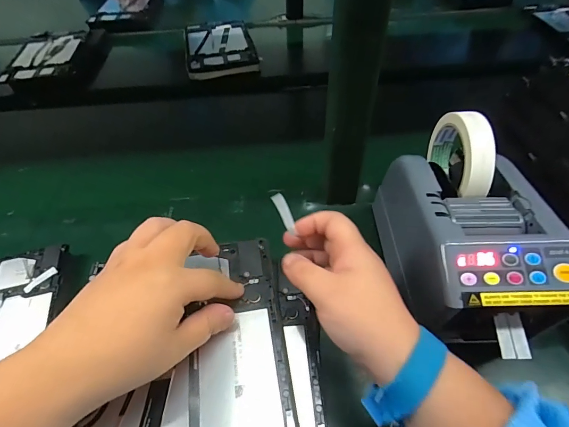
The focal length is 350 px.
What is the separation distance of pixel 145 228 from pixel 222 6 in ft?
4.052

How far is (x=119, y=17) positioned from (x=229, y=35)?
35.2cm

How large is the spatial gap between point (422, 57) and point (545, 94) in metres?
1.308

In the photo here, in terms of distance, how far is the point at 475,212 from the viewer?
0.302 m

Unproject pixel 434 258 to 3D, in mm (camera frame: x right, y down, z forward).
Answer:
(119, 36, 278)

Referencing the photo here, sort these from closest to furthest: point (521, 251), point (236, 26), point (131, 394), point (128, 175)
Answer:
point (131, 394)
point (521, 251)
point (128, 175)
point (236, 26)

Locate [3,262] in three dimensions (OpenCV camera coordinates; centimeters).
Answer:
(-33.1, 5.7, 41.1)

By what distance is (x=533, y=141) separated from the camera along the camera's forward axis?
1.326ft

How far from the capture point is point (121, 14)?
0.979 metres

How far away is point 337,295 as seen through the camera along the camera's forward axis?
21.4cm

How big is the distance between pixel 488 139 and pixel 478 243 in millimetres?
98

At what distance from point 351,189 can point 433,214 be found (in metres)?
0.176

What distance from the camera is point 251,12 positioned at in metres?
1.257

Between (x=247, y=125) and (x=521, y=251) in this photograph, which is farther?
(x=247, y=125)

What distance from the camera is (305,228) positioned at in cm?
27.3

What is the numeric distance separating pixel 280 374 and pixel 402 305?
9.5cm

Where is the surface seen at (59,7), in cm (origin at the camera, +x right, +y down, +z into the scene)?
(-85.3, -78.1, 132.2)

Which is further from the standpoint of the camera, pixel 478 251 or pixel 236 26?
pixel 236 26

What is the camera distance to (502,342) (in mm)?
268

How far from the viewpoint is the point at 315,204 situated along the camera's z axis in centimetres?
47.5

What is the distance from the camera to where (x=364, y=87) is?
355 millimetres

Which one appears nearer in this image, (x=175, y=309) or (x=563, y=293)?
(x=175, y=309)

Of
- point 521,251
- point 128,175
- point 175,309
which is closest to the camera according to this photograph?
point 175,309
